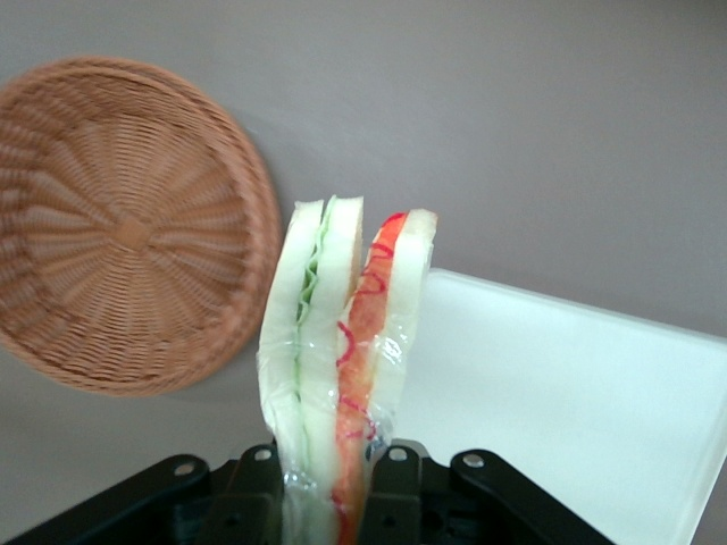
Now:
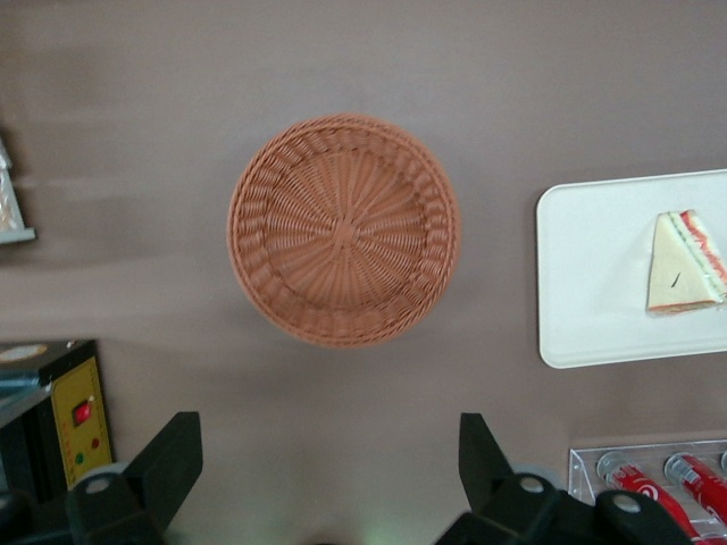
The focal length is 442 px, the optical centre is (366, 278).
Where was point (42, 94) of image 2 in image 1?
out of view
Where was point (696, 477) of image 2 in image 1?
out of view
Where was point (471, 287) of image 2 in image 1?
hidden
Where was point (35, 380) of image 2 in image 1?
out of view
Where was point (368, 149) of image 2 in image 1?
[198, 133]
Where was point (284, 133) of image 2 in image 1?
[62, 62]
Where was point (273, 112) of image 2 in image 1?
[87, 37]
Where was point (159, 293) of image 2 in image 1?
out of view
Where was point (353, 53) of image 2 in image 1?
out of view
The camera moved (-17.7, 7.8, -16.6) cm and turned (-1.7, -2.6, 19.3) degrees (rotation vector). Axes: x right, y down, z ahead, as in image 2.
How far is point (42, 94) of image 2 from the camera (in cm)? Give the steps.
Match in image 1: out of view, so can't triangulate
Estimated depth: about 56.4 cm
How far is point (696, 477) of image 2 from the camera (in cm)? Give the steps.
Match in image 1: out of view, so can't triangulate
Estimated depth: about 64.6 cm
